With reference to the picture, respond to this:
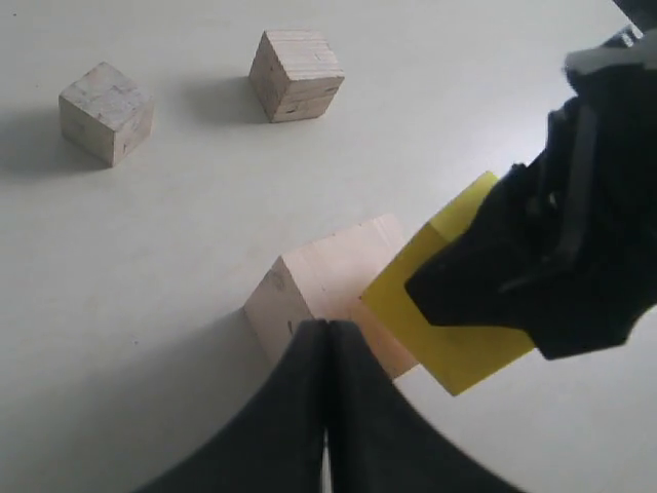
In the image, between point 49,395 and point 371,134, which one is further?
point 371,134

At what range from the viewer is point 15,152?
312 mm

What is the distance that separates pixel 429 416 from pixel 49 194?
276mm

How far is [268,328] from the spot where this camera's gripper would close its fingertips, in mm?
183

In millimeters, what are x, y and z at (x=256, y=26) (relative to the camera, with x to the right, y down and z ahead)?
(-62, -174, 448)

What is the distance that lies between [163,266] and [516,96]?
423 millimetres

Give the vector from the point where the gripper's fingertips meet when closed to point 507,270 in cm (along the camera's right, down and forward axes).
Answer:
(5.8, -1.6, 4.6)

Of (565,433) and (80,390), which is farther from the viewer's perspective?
(565,433)

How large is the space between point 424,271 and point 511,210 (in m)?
0.036

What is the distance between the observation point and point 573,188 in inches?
5.73

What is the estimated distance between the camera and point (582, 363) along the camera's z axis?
1.335ft

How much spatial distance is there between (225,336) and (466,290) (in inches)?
6.90

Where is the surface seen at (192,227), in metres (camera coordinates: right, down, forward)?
(-0.088, 0.003, 0.333)

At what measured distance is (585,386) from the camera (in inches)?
15.60

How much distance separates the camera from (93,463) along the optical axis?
9.93 inches

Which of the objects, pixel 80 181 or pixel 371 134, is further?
pixel 371 134

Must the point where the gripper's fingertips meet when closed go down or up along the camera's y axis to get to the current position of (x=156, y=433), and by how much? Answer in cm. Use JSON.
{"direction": "down", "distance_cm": 7.9}

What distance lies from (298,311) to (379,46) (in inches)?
13.15

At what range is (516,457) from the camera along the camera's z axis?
0.344m

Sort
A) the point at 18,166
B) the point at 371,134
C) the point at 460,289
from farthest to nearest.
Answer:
the point at 371,134, the point at 18,166, the point at 460,289

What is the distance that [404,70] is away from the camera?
0.499 meters

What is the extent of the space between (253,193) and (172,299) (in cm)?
9.7

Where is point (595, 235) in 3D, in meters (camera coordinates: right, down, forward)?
(0.077, 0.004, 0.146)

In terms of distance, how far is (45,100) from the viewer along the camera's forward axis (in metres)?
0.336

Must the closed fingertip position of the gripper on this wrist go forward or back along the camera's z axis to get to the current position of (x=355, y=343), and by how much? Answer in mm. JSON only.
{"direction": "back", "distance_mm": 18}

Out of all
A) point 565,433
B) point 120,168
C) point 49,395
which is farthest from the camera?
point 565,433

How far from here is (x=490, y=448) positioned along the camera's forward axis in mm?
339
